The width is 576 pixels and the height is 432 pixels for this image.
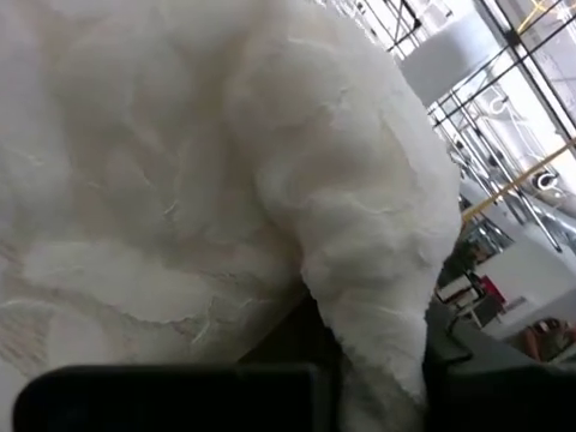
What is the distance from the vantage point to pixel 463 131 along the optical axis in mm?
3745

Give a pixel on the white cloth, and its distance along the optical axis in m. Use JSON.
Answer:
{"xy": [371, 336], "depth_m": 0.063}

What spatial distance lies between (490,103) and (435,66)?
0.814m

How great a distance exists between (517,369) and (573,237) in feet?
14.967

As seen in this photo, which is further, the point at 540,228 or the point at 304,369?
the point at 540,228

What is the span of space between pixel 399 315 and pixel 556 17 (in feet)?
12.119

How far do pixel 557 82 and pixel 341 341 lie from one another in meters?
3.920

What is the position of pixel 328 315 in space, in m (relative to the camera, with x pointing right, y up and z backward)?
(0.007, -0.017, -0.068)

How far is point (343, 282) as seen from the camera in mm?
65

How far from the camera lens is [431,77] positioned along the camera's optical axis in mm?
3252

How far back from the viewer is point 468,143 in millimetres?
3777

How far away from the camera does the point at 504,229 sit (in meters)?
4.071

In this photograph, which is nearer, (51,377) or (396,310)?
(51,377)

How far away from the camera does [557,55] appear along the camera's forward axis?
292.1 cm

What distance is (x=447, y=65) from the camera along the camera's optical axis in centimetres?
319.8

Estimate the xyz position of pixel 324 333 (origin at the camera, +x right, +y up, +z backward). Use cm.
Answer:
(0.7, -2.1, -6.7)

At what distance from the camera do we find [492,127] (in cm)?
366.9

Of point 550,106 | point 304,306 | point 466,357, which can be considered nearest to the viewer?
point 466,357
